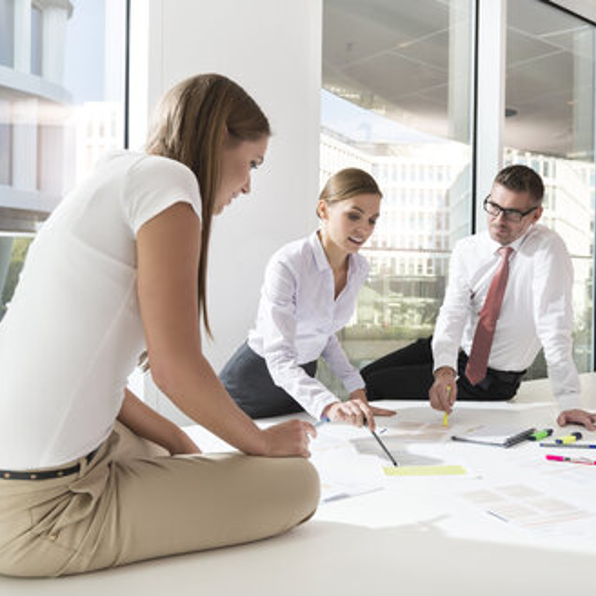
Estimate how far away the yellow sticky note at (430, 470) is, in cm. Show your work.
Edges: (384, 471), (465, 470)
Actual size ≈ 22.9 cm
Apparent size = √((465 − 384)² + (471 − 470)²) = 81 px
Focal length ≈ 670 px
Depth = focal length × actual size / apparent size = 670 × 22.9 / 81 = 189.4 cm
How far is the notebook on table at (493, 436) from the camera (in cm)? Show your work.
Edges: (450, 439), (533, 434)
Actual size ≈ 28.1 cm
Apparent size = √((533 − 450)² + (439 − 434)²) = 83 px
Depth = focal length × actual size / apparent size = 670 × 28.1 / 83 = 226.8 cm
